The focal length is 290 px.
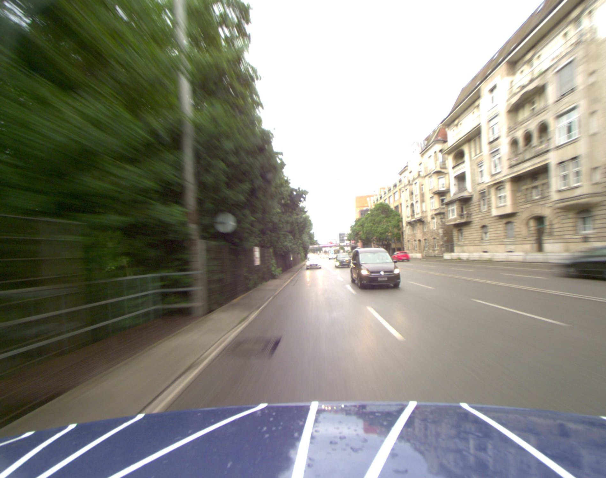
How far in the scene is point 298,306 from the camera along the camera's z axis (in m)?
9.37

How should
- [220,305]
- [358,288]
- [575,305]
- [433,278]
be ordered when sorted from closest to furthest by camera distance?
1. [575,305]
2. [220,305]
3. [358,288]
4. [433,278]

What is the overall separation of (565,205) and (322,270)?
65.4ft

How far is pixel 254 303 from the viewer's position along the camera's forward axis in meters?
9.73

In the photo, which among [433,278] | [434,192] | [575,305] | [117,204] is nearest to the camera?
[117,204]

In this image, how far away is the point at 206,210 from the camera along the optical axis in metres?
8.85

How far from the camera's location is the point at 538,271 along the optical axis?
1649cm

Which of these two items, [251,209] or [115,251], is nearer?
[115,251]

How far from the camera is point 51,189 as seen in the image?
14.3ft

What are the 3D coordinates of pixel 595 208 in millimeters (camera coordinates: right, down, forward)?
(20079, -2064, 19155)

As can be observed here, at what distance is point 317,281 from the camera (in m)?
17.7

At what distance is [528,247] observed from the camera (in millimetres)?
25665

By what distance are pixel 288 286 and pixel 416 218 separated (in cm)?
4271

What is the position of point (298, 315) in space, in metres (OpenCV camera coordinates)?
(-0.10, 2.16, 8.07)

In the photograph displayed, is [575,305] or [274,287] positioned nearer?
[575,305]

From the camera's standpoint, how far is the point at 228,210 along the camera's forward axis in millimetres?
8353

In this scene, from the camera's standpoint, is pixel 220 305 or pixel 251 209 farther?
pixel 220 305

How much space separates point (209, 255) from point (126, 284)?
319cm

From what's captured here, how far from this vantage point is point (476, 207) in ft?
112

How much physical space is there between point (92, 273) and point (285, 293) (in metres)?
8.28

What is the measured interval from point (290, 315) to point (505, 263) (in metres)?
24.4

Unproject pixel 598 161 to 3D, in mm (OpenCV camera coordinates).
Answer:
(19669, -5125, 18788)

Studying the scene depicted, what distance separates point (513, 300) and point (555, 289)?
328 cm
